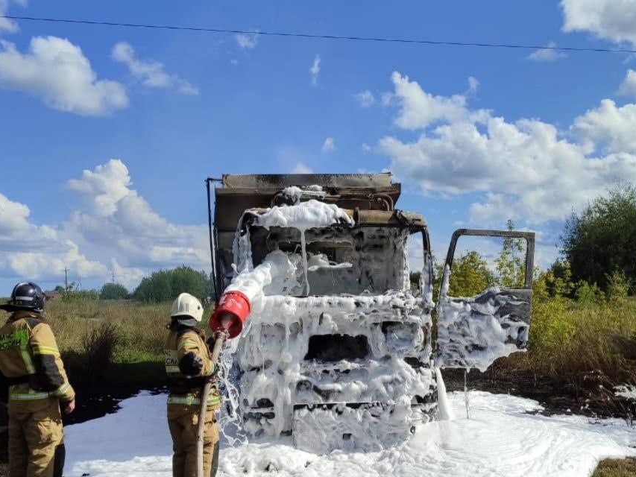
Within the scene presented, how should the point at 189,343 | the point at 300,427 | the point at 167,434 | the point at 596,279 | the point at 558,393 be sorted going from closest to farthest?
the point at 189,343 < the point at 300,427 < the point at 167,434 < the point at 558,393 < the point at 596,279

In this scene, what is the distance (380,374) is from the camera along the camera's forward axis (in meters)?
4.94

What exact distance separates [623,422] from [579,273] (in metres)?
20.3

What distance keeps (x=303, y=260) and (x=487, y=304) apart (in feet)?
5.77

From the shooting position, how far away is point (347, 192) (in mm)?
6381

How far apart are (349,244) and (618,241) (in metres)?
21.8

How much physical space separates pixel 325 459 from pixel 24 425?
7.65 ft

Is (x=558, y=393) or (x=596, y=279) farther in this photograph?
(x=596, y=279)

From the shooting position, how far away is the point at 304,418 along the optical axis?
484cm

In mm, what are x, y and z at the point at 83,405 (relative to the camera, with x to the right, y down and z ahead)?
(-3060, 2183, 7615)

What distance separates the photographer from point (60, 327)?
11.7m

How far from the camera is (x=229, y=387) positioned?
494 cm

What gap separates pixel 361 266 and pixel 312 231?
3.23 ft

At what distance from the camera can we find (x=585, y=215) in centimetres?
2584

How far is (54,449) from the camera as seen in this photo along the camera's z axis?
436cm

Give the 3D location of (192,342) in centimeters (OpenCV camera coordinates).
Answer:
(-87, 72, 405)

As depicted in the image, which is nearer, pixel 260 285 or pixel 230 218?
pixel 260 285

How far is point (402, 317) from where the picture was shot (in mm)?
4913

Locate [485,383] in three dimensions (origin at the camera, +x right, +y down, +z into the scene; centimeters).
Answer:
(249, 216, 855)

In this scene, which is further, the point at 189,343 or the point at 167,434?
the point at 167,434

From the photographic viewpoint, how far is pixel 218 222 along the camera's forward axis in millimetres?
6781

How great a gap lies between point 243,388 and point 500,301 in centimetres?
239

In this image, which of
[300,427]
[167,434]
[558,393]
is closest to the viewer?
[300,427]
